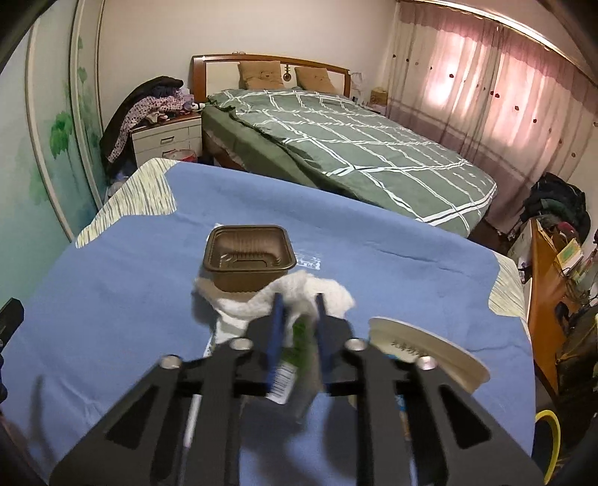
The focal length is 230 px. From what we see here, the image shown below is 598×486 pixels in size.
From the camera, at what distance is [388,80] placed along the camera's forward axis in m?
2.463

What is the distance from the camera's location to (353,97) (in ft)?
8.545

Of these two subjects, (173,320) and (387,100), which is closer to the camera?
(173,320)

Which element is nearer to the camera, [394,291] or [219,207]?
[394,291]

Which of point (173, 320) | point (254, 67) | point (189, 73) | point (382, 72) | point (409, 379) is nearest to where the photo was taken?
point (409, 379)

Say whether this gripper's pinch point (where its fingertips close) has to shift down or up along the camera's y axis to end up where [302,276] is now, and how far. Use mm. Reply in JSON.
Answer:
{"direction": "up", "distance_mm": 19}

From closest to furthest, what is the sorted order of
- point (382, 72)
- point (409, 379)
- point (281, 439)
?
point (409, 379)
point (281, 439)
point (382, 72)

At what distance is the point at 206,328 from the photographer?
158 millimetres

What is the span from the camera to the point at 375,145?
46.32 inches

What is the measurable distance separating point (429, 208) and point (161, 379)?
2.770 ft

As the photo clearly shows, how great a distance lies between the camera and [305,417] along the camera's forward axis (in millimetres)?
121

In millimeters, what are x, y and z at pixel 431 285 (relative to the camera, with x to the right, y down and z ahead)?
(143, 44, 211)

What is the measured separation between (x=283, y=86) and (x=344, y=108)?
0.645 m

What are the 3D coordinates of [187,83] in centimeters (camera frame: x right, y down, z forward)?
(-97.4, -143.7, 150.3)

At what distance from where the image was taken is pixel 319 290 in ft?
0.384

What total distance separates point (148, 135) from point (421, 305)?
1860 mm

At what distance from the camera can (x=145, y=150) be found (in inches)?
53.78

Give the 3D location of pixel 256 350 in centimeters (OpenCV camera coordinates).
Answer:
(-1.4, 3.8, 7.6)

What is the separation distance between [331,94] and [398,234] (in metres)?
2.396

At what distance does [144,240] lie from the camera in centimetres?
20.8

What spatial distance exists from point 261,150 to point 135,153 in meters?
1.130

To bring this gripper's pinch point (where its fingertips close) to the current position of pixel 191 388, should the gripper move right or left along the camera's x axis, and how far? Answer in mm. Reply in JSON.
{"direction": "left", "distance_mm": 36}

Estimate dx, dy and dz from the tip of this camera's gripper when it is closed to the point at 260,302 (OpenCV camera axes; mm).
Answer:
(-23, -1, 9)

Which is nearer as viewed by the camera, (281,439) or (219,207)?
(281,439)

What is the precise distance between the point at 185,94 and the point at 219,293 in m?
1.993

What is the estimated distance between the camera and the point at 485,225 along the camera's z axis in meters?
1.982

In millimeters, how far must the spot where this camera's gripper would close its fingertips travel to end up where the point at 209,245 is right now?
98
